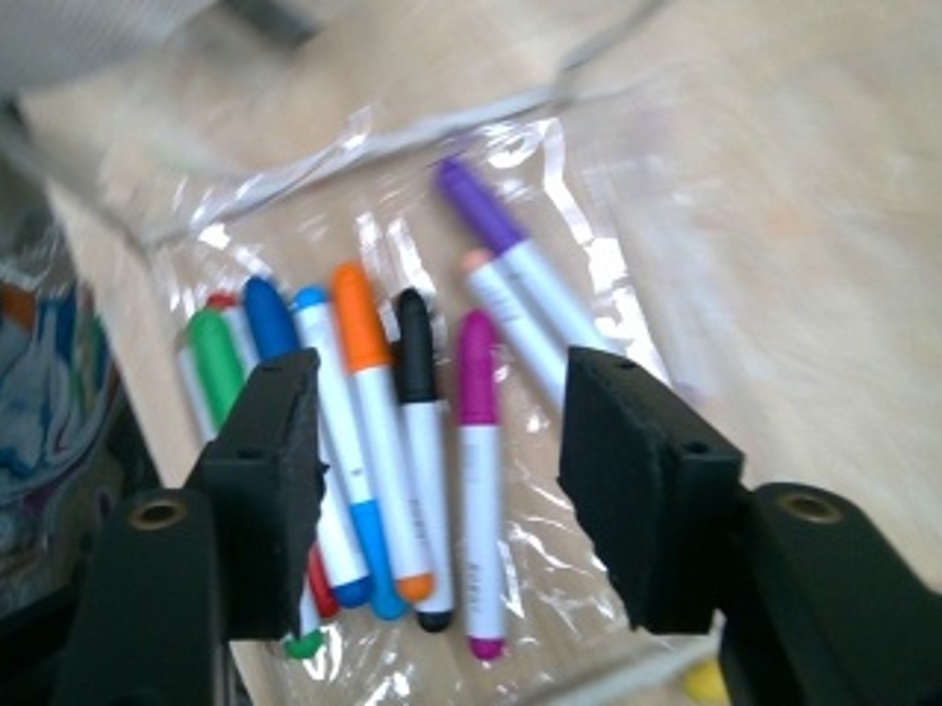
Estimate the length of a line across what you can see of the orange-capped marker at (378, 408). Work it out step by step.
Real span ≈ 13.4 cm
Opposite edges: (347, 266), (420, 599)
Span in the image = √((420 - 347)² + (599 - 266)²) = 341 px
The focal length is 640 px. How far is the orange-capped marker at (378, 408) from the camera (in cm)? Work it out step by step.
Depth = focal length × real span / span in the image = 640 × 13.4 / 341 = 25.1 cm
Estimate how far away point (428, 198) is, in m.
0.280
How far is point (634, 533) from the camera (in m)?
0.079
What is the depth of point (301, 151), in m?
0.282
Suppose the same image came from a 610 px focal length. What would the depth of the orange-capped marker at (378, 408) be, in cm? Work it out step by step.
Depth = focal length × real span / span in the image = 610 × 13.4 / 341 = 24.0 cm
